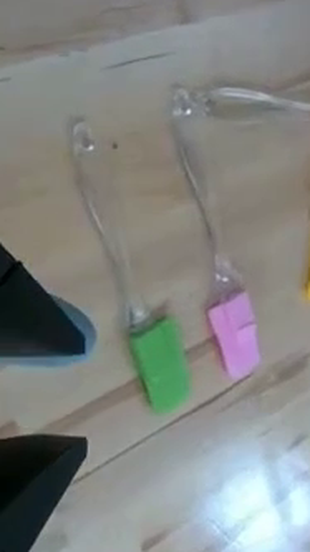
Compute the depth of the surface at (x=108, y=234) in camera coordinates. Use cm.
Around 30.2 centimetres
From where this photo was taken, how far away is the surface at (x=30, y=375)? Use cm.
Around 28.8 centimetres
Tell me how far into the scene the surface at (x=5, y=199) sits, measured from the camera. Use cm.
Around 26.7 centimetres
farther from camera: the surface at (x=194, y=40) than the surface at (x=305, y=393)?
No
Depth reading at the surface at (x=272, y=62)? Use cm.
Around 34.4 centimetres
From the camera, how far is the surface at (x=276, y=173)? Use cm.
Around 36.1 centimetres
